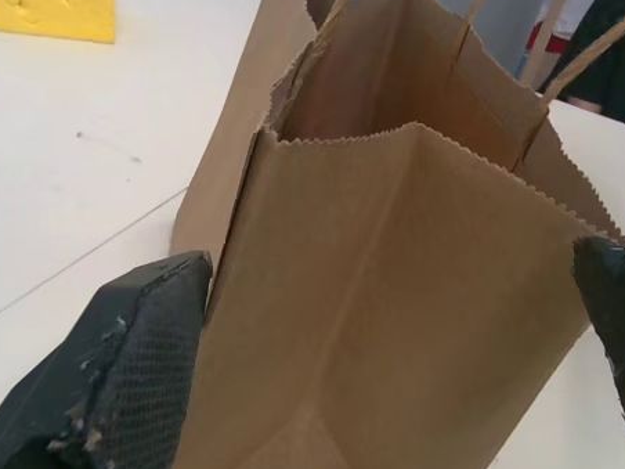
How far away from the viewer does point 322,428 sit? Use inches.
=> 7.2
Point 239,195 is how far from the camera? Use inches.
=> 4.0
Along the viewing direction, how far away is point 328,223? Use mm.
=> 124
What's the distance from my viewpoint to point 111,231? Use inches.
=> 11.9
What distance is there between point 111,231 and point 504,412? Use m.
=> 0.239
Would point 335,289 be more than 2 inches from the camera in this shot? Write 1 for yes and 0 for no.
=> 1
